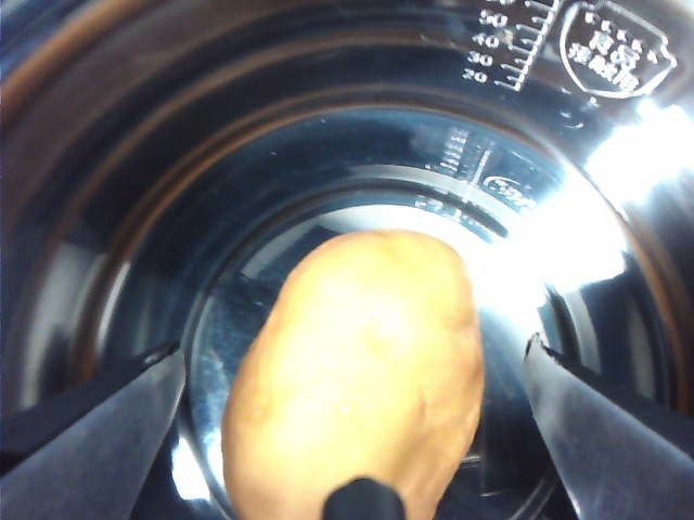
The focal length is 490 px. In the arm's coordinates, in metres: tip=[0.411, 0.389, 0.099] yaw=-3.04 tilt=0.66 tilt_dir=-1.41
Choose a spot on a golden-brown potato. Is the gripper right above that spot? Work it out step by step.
Golden-brown potato: at (358, 367)
Where the gripper would land: (355, 352)
Error right in the image: about 0.001 m
Error up in the image: about -0.006 m
Image right, in the arm's axes = (cos(yaw), sin(yaw)) = (cos(-3.04), sin(-3.04)) = (-0.995, -0.101)
Image up, in the arm's axes = (-sin(yaw), cos(yaw)) = (0.101, -0.995)
Move = error right * image right + error up * image up = 0.001 * (-0.995, -0.101) + (-0.006) * (0.101, -0.995) = (-0.002, 0.006) m
Goal = tip + move = (0.411, 0.389) + (-0.002, 0.006) = (0.409, 0.395) m
Length of the move = sqrt((-0.002)^2 + 0.006^2) = 0.006 m
Lined up (within 0.02 m)? 0.006 < 0.02, so yes
